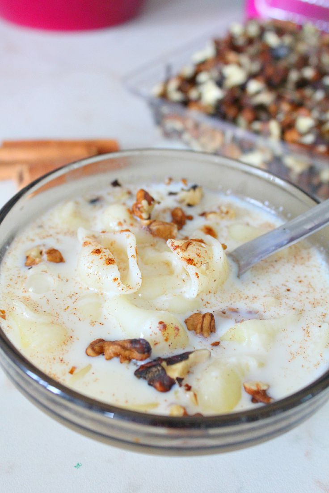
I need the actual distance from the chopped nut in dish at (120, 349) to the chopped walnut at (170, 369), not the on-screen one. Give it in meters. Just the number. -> 0.019
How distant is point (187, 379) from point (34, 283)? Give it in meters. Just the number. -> 0.077
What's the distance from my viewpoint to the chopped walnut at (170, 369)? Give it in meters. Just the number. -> 0.301
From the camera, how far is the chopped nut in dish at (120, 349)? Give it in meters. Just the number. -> 0.306
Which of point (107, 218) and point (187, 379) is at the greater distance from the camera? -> point (107, 218)
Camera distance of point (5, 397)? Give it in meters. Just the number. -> 0.346
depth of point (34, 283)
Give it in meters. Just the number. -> 0.340
